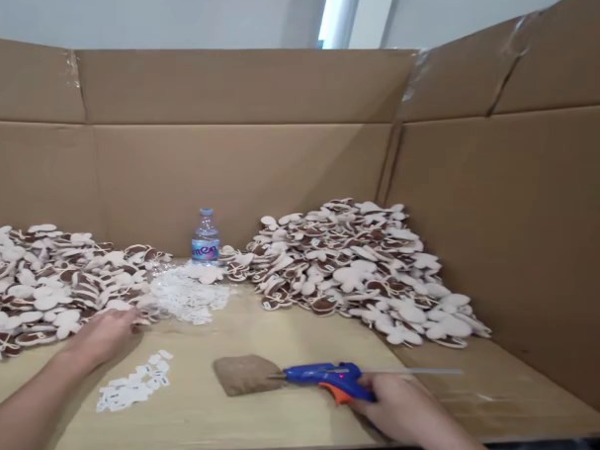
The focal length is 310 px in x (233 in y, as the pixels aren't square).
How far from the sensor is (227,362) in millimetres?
416

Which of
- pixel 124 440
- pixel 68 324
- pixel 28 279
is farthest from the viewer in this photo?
pixel 28 279

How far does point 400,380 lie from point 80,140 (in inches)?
31.61

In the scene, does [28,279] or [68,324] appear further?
[28,279]

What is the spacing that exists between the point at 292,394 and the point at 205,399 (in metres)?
0.112

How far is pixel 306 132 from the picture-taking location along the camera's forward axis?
2.670 feet

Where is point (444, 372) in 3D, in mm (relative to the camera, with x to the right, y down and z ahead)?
(195, 281, 502)

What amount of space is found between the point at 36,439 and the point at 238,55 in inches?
34.74

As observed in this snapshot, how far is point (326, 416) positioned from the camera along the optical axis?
14.60 inches

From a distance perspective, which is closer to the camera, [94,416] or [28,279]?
[94,416]

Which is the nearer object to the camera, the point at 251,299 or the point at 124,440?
the point at 124,440

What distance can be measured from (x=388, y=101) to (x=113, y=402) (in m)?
0.931

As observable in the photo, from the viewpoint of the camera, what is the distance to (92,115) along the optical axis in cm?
62.6

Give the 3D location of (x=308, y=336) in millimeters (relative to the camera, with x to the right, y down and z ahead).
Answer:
(14, 249, 531)

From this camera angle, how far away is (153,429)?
0.290 meters

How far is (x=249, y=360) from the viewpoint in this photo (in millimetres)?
427

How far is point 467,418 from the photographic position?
420 millimetres

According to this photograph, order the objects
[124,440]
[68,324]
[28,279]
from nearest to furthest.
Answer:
[124,440] < [68,324] < [28,279]

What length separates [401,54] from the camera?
786 millimetres

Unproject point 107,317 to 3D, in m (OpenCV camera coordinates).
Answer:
(-0.265, 0.175, 0.370)

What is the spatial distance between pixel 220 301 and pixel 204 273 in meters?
0.125

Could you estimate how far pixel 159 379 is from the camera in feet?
1.179

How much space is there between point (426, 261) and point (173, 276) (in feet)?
1.699
